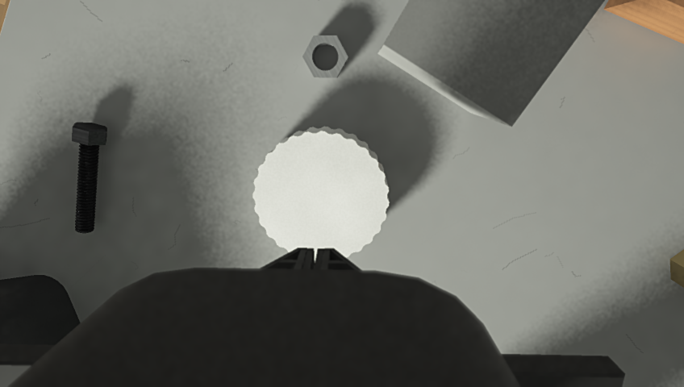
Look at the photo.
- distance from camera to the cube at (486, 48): 0.11 m
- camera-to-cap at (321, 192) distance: 0.16 m
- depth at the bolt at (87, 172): 0.17 m
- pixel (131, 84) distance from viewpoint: 0.17 m
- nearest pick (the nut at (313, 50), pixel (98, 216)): The nut at (313, 50)
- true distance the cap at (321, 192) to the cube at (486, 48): 0.08 m
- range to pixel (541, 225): 0.18 m
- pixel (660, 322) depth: 0.19 m
